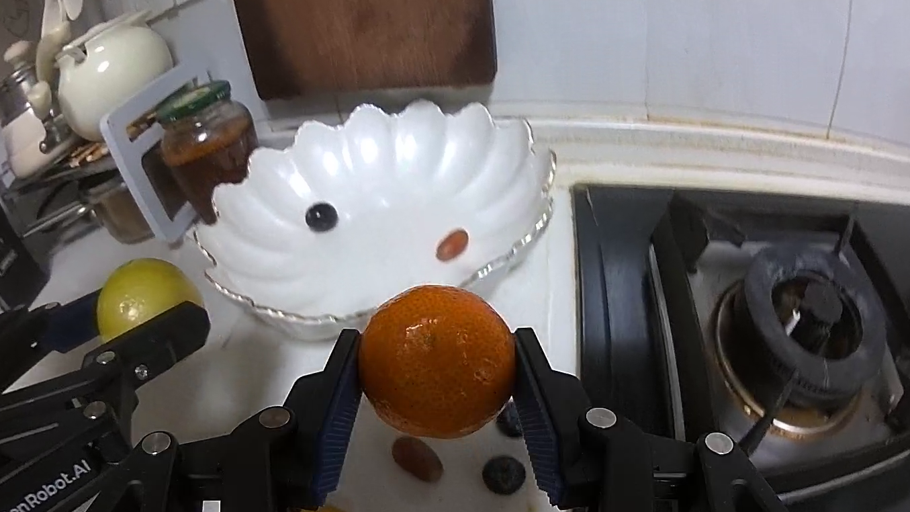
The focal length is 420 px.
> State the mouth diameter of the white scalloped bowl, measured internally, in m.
0.266
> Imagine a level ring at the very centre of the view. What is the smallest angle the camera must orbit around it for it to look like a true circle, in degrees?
48
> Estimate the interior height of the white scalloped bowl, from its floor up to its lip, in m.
0.060
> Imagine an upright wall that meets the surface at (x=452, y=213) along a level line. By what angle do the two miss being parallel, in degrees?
88
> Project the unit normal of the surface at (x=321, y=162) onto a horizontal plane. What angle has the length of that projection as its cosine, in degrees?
40
